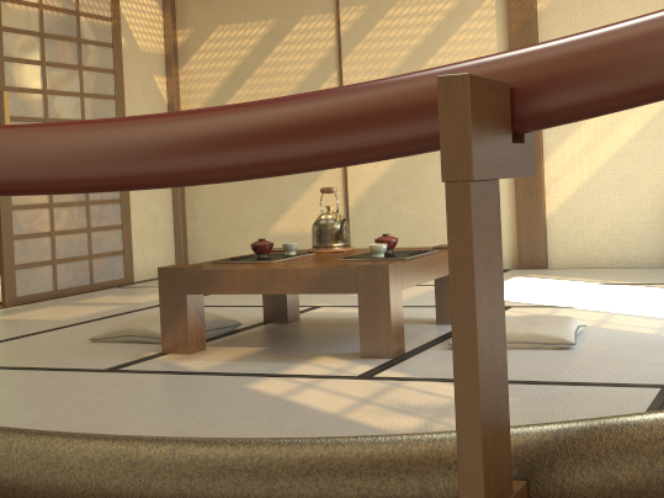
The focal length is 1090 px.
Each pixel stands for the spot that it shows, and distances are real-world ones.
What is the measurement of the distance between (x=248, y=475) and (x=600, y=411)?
7.67 ft

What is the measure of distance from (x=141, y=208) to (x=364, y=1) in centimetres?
223

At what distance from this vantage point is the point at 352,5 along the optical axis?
7.83m

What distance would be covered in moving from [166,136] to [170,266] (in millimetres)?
3641

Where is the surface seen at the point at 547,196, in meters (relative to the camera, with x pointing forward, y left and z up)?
(7.35, -1.46, 0.36)

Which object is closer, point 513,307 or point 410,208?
point 513,307

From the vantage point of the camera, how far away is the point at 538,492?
74 centimetres

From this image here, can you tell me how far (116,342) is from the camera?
4866 millimetres

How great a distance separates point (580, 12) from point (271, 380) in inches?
172

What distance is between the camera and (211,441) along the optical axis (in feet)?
2.80

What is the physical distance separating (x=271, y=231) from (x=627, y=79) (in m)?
7.61

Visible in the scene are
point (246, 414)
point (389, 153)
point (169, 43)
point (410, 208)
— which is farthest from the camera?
point (169, 43)

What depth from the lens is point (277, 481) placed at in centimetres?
82

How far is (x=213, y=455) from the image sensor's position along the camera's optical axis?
2.77 feet

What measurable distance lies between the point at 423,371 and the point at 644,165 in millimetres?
3865

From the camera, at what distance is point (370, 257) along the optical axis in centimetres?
447

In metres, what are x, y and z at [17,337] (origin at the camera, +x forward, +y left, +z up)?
(5.22, 1.47, -0.41)

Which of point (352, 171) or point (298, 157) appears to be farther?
point (352, 171)

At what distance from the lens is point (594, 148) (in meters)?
7.19

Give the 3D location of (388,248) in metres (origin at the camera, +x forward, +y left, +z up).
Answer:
(4.58, -0.24, 0.00)

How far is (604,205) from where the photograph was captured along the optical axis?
720cm

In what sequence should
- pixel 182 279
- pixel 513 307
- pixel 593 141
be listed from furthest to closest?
1. pixel 593 141
2. pixel 513 307
3. pixel 182 279

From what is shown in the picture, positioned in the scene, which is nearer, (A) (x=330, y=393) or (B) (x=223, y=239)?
(A) (x=330, y=393)
